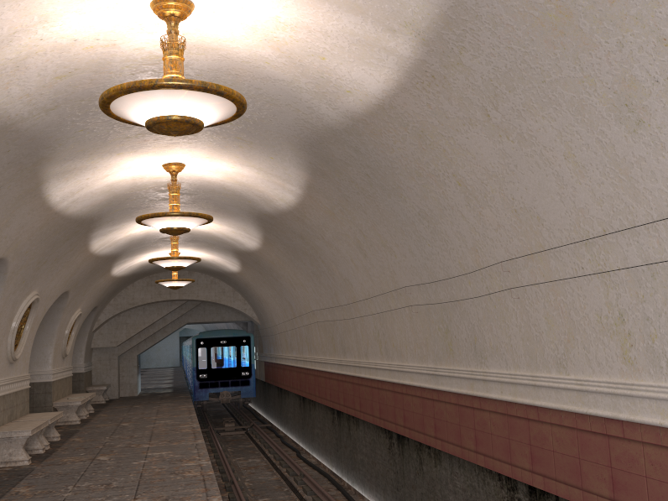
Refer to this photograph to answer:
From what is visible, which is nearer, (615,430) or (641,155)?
(641,155)

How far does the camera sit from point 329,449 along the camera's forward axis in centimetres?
1513

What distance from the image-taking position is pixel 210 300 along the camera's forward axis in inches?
947

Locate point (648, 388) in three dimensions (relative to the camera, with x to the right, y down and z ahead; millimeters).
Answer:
(1959, 863, 4639)

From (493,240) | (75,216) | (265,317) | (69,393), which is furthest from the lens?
(265,317)

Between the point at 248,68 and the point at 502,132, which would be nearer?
the point at 502,132

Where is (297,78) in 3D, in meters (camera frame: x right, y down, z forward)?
(-0.31, -1.48, 6.39)

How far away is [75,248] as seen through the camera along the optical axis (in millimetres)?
13061

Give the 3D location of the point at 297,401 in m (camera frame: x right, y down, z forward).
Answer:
(-0.93, 3.84, 18.99)

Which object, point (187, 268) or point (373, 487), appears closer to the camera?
point (373, 487)

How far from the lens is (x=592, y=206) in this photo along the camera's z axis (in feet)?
15.7

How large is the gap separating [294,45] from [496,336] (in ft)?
10.3

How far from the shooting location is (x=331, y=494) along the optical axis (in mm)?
12731

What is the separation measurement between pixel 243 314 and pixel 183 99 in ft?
66.6

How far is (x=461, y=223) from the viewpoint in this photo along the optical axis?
22.0 ft

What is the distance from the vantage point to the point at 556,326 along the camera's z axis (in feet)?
18.7

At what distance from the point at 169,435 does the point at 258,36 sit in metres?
9.63

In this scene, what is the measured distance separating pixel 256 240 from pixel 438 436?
7068mm

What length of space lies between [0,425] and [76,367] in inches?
435

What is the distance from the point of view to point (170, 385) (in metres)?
31.2

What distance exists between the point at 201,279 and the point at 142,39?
18646 mm

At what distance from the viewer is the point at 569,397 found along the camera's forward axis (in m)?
5.60

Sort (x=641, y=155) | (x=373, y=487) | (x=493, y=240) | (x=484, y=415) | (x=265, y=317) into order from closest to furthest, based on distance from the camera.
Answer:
(x=641, y=155) < (x=493, y=240) < (x=484, y=415) < (x=373, y=487) < (x=265, y=317)
